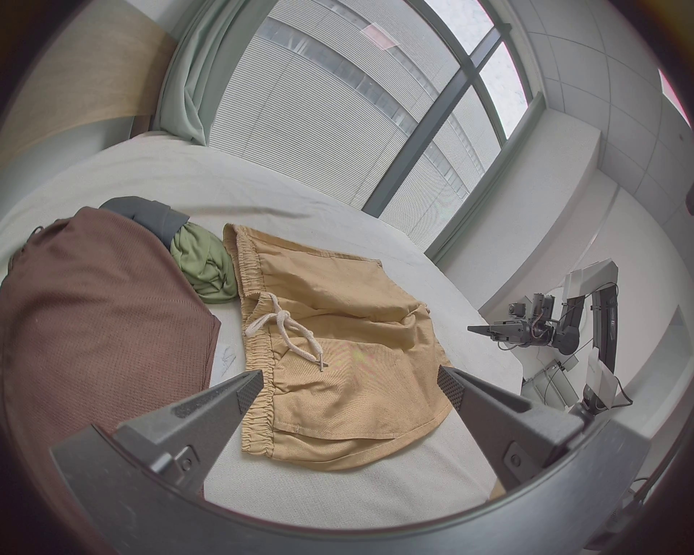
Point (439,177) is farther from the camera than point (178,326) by 53 inches.
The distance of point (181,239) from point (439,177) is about 75 inches.
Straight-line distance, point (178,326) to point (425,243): 88 inches.
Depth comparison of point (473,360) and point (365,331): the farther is point (473,360).
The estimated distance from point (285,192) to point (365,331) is 26 inches.
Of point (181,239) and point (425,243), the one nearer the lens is point (181,239).
